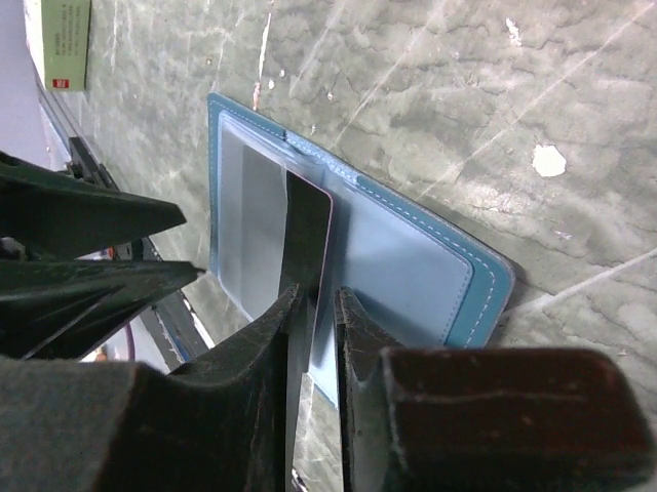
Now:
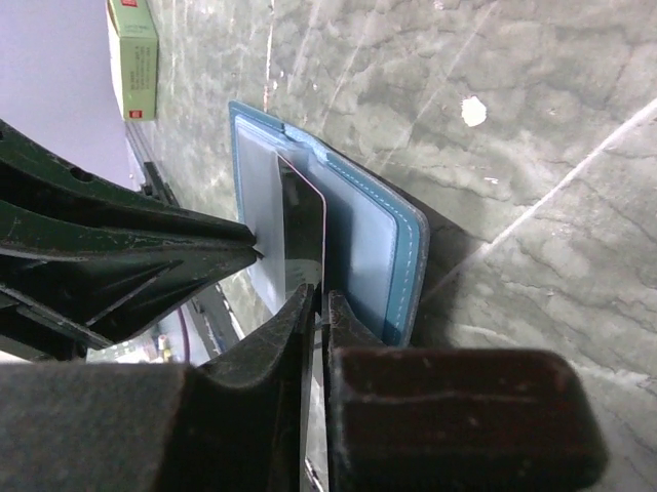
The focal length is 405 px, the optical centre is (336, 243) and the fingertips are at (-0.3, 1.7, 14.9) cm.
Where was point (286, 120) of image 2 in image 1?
[286, 126]
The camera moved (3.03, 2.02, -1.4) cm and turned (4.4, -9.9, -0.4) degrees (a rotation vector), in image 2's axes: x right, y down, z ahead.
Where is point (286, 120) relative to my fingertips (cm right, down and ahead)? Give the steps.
Match in image 1: (286, 126)
Lens distortion: small
With the camera's turn undone = (286, 126) rotated by (-4.4, 9.9, 0.4) degrees = (357, 160)
Shift in x = 357 - 286 = 71 px
Pixels from centre = 357 - 336 = 21 px
Depth = (focal length × move right - pixels from centre × move ahead) / shift = (405 × 3.03 - 21 × (-1.4)) / 71 = (1227.15 - (-29.4)) / 71 = 1256.55 / 71 = 17.7 cm
Right of the camera = (x - centre x) × depth / focal length = (286 - 336) × 17.7 / 405 = -2.2 cm
Down from the camera = (y - centre y) × depth / focal length = (120 - 243) × 17.7 / 405 = -5.4 cm
From the fingertips = (right, down, depth) - fingertips = (-2.2, -5.4, 17.7) - (-0.3, 1.7, 14.9) = (-1.9, -7.1, 2.8) cm
Between the fingers? no
